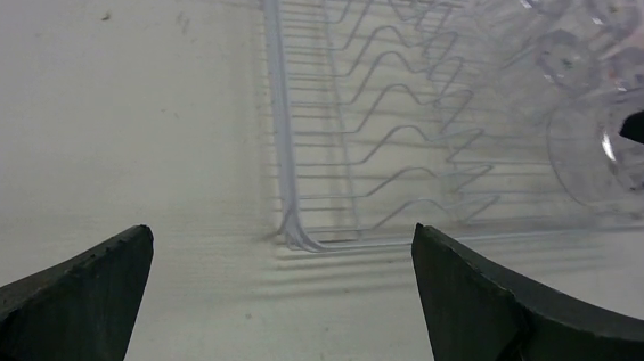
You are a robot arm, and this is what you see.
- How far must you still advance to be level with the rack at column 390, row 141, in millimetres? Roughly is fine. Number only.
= 242
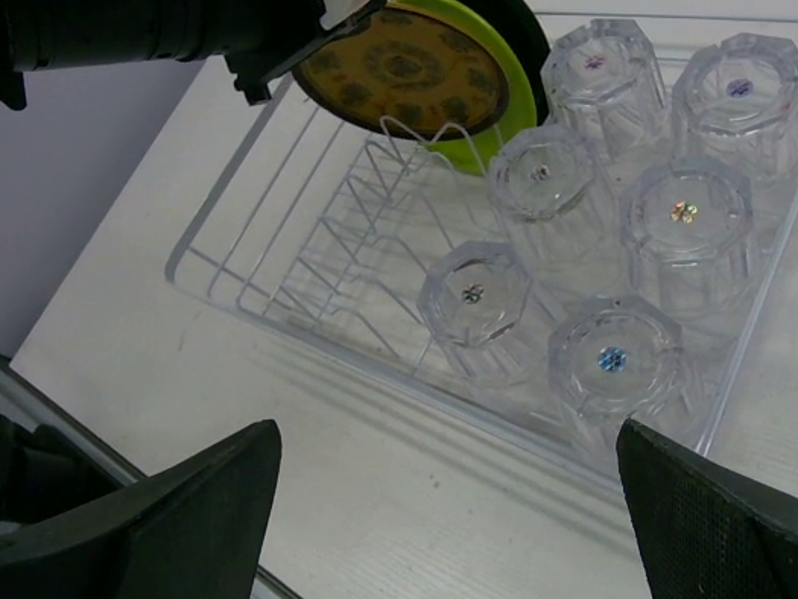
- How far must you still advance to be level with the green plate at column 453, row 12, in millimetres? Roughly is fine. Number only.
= 307
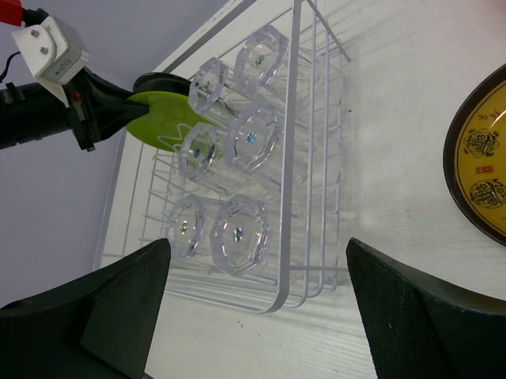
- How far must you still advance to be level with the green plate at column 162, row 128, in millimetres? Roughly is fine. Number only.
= 272
